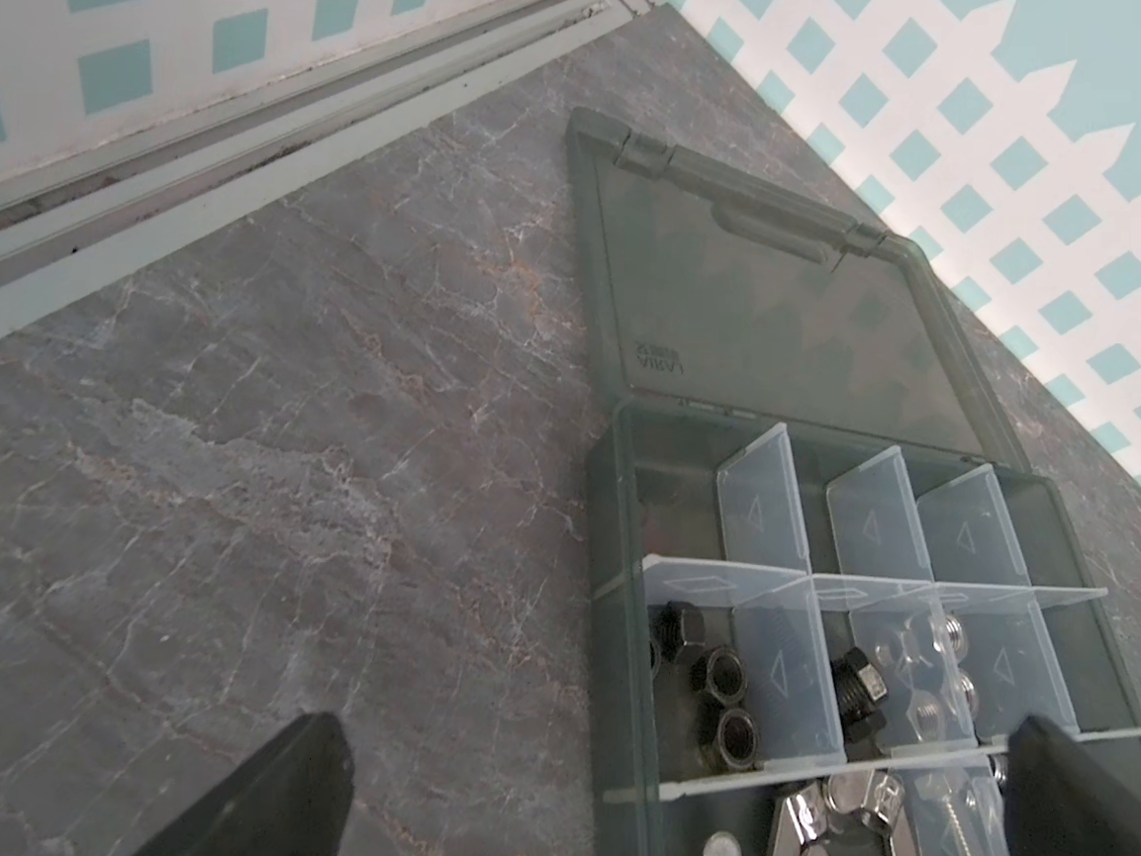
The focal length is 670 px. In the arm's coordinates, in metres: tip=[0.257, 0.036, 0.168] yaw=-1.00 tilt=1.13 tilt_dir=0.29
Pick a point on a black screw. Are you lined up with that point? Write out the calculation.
Black screw: pixel (856, 692)
Going straight down, the gripper lands at: (405, 813)
Offset right in the image ≈ 0.176 m
Offset up in the image ≈ 0.044 m
Image right, in the arm's axes = (cos(yaw), sin(yaw)) = (cos(-1.00), sin(-1.00)) = (0.540, -0.841)
Image up, in the arm's axes = (-sin(yaw), cos(yaw)) = (0.841, 0.540)
Move = offset right × image right + offset up × image up = 0.176 × (0.540, -0.841) + 0.044 × (0.841, 0.540) = (0.132, -0.124) m
Target = tip + move = (0.257, 0.036) + (0.132, -0.124) = (0.389, -0.088) m
Length of the move = √(0.132² + (-0.124)²) = 0.181 m
Lined up (within 0.02 m)? 0.181 ≥ 0.02, so no
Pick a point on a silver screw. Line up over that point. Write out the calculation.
Silver screw: pixel (954, 833)
Going straight down, the gripper lands at: (405, 813)
Offset right in the image ≈ 0.212 m
Offset up in the image ≈ -0.005 m
Image right, in the arm's axes = (cos(yaw), sin(yaw)) = (cos(-1.00), sin(-1.00)) = (0.540, -0.841)
Image up, in the arm's axes = (-sin(yaw), cos(yaw)) = (0.841, 0.540)
Move = offset right × image right + offset up × image up = 0.212 × (0.540, -0.841) + (-0.005) × (0.841, 0.540) = (0.110, -0.181) m
Target = tip + move = (0.257, 0.036) + (0.110, -0.181) = (0.367, -0.145) m
Length of the move = √(0.110² + (-0.181)²) = 0.212 m
Already lined up (within 0.02 m)? 0.212 ≥ 0.02, so no
